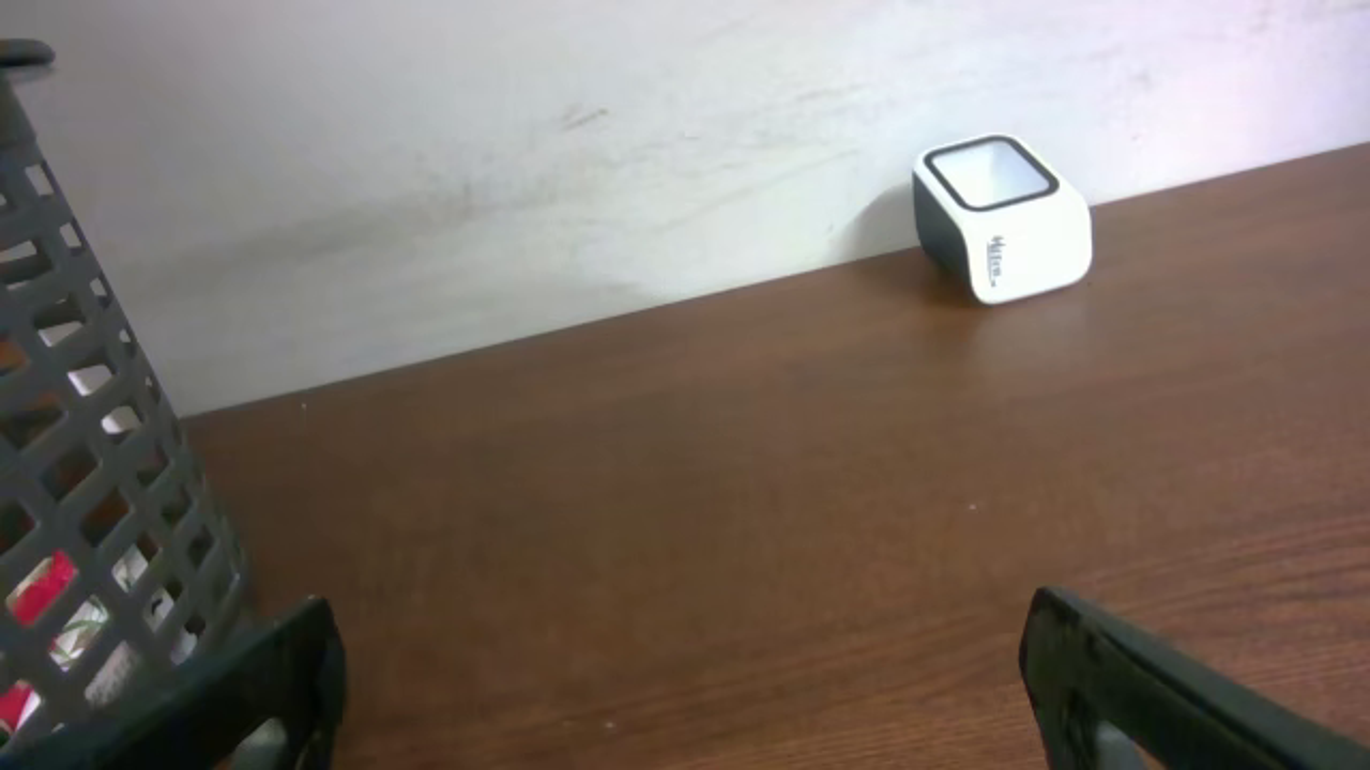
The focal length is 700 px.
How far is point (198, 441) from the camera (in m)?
0.610
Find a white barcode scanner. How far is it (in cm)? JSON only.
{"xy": [1000, 214], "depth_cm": 48.8}
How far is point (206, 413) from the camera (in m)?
0.659
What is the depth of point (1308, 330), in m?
0.409
